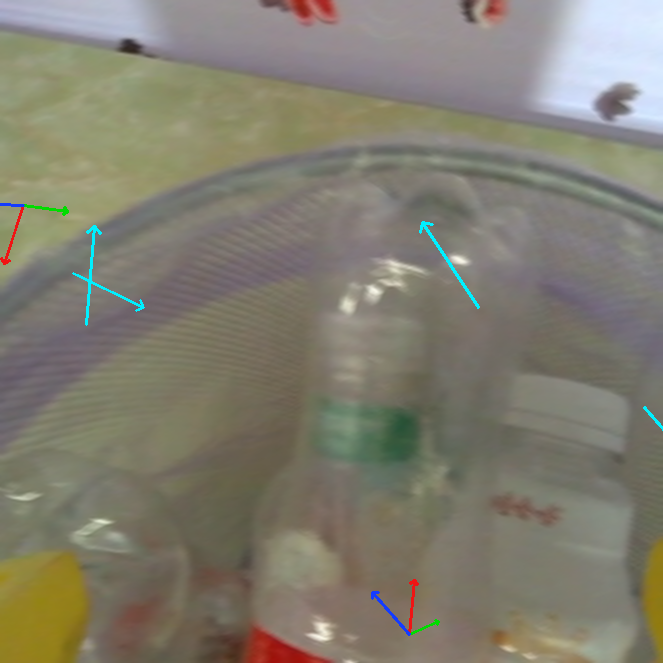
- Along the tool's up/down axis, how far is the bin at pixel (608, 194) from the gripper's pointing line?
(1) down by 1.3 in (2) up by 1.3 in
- (2)
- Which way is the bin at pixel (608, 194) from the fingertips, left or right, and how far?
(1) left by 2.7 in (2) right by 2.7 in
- (2)
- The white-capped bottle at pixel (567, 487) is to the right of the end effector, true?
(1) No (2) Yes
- (2)
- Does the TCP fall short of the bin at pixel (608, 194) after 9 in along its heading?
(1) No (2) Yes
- (1)
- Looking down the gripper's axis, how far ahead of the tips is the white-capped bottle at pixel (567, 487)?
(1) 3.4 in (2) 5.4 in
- (1)
